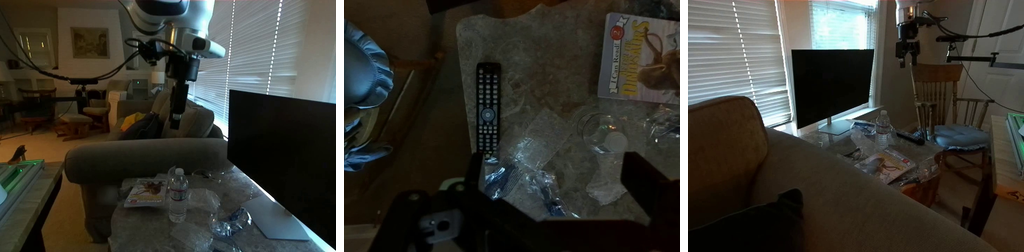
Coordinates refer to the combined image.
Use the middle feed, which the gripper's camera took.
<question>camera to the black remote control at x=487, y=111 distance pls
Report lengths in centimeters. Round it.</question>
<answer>51 cm</answer>
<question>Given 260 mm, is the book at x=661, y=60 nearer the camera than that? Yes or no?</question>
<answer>No</answer>
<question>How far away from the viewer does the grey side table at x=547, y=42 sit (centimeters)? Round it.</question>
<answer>52 cm</answer>
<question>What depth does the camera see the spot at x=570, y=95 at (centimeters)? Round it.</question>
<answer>53 cm</answer>
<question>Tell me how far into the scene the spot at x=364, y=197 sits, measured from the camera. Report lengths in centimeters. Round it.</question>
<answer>119 cm</answer>
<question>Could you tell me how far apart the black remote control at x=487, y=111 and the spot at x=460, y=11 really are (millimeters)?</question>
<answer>695 mm</answer>
